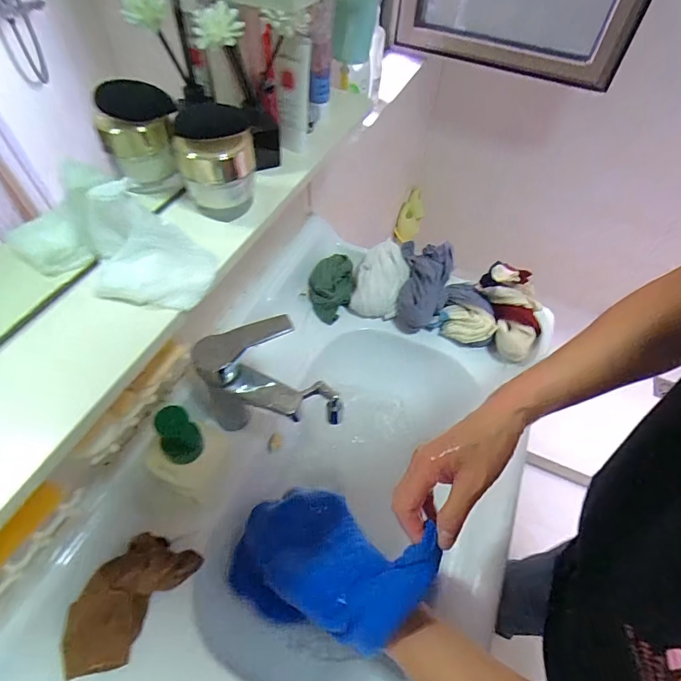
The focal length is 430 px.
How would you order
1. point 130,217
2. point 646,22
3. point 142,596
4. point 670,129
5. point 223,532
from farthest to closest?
point 670,129, point 646,22, point 223,532, point 142,596, point 130,217

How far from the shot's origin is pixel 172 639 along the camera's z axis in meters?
0.493

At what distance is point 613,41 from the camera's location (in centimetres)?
108.8

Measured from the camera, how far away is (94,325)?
0.359 m

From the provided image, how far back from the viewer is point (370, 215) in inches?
58.90

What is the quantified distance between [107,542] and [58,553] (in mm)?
48

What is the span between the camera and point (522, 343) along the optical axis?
725 mm

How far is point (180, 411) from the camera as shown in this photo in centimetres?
46.8

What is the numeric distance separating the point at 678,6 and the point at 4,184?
2.218 metres

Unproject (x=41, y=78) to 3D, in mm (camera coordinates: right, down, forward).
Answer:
(-1209, -1059, 1754)

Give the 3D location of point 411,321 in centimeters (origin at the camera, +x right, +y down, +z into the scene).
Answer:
(12.5, -3.4, 76.4)

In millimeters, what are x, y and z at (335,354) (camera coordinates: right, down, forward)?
(-8, 24, 773)

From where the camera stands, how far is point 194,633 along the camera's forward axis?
50.5 cm

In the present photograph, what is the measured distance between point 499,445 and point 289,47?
424 millimetres

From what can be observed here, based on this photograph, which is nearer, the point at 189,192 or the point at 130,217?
the point at 130,217

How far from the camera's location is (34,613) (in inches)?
17.85

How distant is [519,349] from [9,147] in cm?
187.9

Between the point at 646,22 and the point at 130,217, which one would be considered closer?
the point at 130,217

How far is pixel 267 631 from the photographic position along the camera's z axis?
1.874 ft

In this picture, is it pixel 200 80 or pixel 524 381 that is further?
pixel 200 80

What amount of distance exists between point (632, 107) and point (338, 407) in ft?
4.932

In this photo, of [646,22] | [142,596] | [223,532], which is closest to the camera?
[142,596]

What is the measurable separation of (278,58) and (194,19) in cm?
9.5
